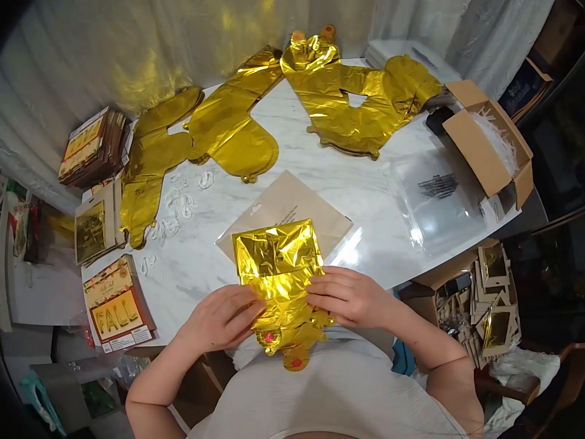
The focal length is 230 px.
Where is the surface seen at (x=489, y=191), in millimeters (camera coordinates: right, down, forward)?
(410, -54, 332)

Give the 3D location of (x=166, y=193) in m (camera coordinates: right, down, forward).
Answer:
(-0.268, -0.053, 0.424)

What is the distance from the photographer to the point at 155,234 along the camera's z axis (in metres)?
0.40

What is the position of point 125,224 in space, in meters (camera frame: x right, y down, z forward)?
(-0.377, 0.016, 0.403)

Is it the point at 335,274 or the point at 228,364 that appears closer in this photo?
the point at 335,274

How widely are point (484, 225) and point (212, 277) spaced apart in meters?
0.59

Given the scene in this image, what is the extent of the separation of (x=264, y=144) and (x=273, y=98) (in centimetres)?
14.1

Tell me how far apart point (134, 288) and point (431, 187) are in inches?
25.62

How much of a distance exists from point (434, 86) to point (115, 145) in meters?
0.81

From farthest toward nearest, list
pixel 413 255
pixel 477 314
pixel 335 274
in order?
pixel 477 314 → pixel 413 255 → pixel 335 274

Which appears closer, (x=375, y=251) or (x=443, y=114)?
(x=375, y=251)

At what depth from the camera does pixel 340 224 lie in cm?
39.3

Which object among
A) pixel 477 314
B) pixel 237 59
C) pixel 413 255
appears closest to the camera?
pixel 413 255

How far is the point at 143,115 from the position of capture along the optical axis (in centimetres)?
50.1

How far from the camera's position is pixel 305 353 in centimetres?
29.4

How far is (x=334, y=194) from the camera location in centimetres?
41.2

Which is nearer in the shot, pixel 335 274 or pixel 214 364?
pixel 335 274

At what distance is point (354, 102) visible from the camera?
18.43 inches

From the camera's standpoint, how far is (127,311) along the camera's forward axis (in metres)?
0.34

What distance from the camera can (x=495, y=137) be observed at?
1.203ft

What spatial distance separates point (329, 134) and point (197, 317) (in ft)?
1.38

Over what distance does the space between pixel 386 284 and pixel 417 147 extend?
31.2 cm

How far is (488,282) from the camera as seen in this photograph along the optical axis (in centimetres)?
57.6
